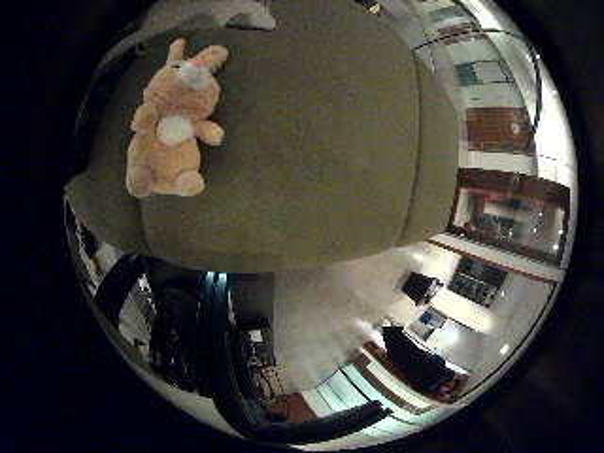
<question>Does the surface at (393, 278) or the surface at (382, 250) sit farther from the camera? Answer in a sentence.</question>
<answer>Of the surface at (393, 278) and the surface at (382, 250), the camera is farther from the surface at (393, 278).</answer>
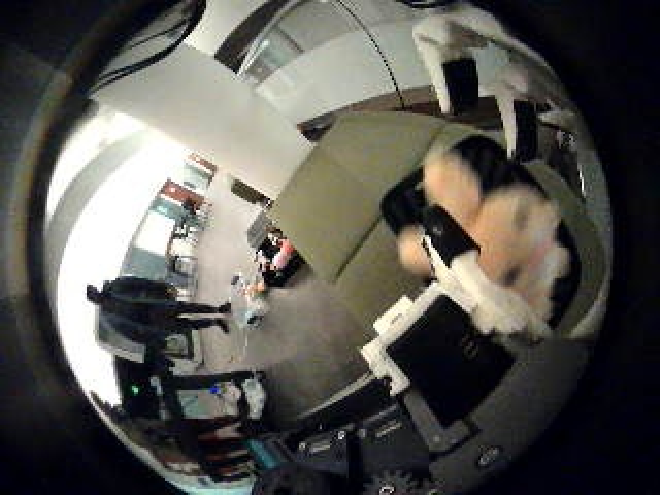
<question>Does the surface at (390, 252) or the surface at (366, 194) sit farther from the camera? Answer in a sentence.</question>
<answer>Of the surface at (390, 252) and the surface at (366, 194), the camera is farther from the surface at (366, 194).</answer>
